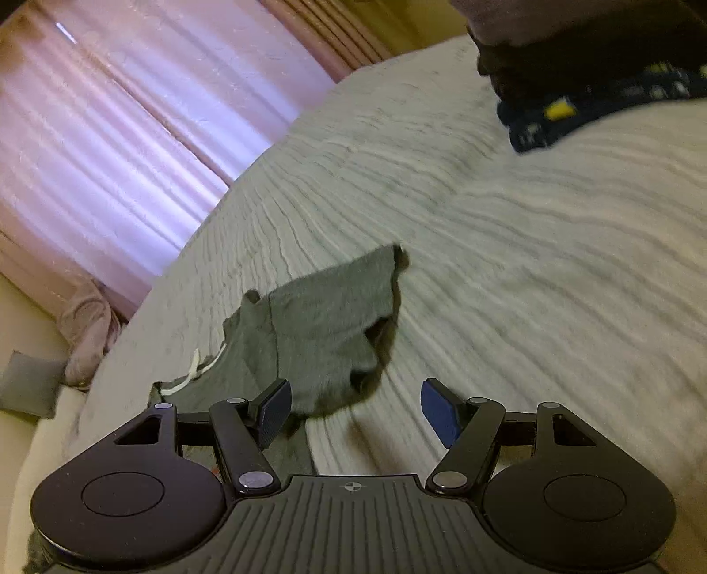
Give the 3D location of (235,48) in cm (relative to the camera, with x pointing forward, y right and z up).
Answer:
(119.7, -60.9, 129.1)

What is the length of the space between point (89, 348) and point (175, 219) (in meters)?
0.842

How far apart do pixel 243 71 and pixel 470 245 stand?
1691 millimetres

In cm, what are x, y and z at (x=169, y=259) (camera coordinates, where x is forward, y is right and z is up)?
(163.9, -105.4, 26.2)

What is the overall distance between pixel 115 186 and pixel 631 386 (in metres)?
1.975

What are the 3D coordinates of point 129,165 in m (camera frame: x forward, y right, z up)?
(1.310, -1.187, 0.735)

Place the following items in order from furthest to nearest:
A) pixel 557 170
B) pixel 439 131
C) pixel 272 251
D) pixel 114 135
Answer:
pixel 114 135
pixel 272 251
pixel 439 131
pixel 557 170

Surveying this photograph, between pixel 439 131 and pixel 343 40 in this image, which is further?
pixel 343 40

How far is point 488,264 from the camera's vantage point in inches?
7.54

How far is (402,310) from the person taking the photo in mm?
222

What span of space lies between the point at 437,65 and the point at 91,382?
1914 millimetres

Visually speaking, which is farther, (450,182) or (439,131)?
(439,131)

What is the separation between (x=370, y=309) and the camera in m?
0.237

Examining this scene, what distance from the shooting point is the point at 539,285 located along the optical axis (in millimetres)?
154

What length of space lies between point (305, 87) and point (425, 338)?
1712 mm

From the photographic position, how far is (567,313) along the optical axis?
5.28 inches

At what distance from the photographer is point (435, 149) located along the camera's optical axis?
330 millimetres

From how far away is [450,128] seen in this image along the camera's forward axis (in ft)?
1.106

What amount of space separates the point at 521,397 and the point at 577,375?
0.091 feet

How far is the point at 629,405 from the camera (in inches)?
3.64

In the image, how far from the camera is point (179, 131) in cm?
133.5

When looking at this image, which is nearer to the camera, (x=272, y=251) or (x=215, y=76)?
(x=272, y=251)

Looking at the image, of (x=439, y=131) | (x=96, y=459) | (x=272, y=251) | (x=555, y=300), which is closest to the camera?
(x=96, y=459)
